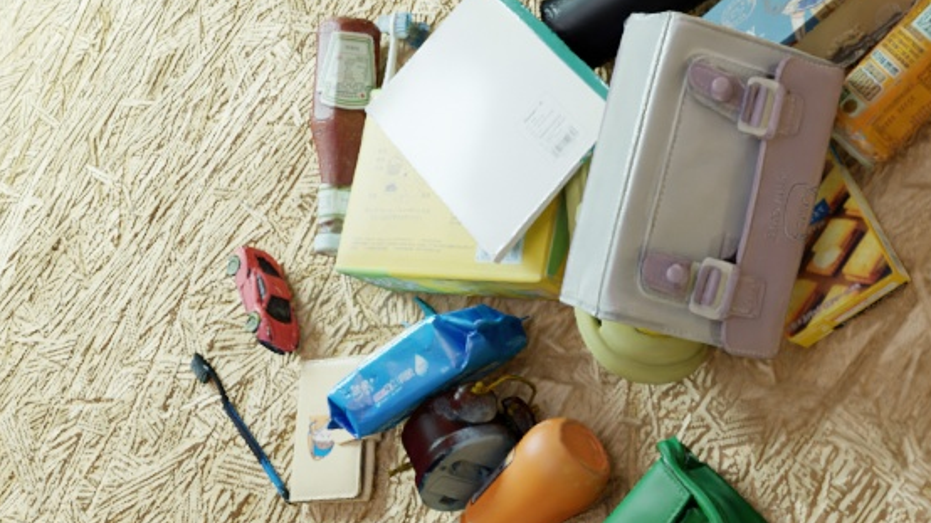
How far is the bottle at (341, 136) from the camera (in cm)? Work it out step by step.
Edge pixels: (352, 17), (332, 255)
Actual size parallel to the image plane ~ 20.5 cm
Size in the image = sqrt((352 - 332)**2 + (255 - 17)**2) = 239 px
Focal length ~ 1540 px
Depth = focal length * actual size / size in the image = 1540 * 20.5 / 239 = 132.1 cm
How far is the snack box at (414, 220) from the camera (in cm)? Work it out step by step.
Edge pixels: (348, 198), (566, 247)
Actual size parallel to the image plane ~ 17.4 cm
Size in the image = sqrt((566 - 348)**2 + (247 - 198)**2) = 223 px
Depth = focal length * actual size / size in the image = 1540 * 17.4 / 223 = 120.2 cm
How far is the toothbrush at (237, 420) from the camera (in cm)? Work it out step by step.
Edge pixels: (192, 357), (290, 494)
Actual size parallel to the image plane ~ 14.4 cm
Size in the image = sqrt((290 - 192)**2 + (494 - 357)**2) = 168 px
Depth = focal length * actual size / size in the image = 1540 * 14.4 / 168 = 132.0 cm
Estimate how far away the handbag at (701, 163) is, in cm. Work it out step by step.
Edge pixels: (740, 33), (664, 335)
Actual size parallel to the image plane ~ 20.0 cm
Size in the image = sqrt((740 - 664)**2 + (335 - 33)**2) = 311 px
Depth = focal length * actual size / size in the image = 1540 * 20.0 / 311 = 99.0 cm
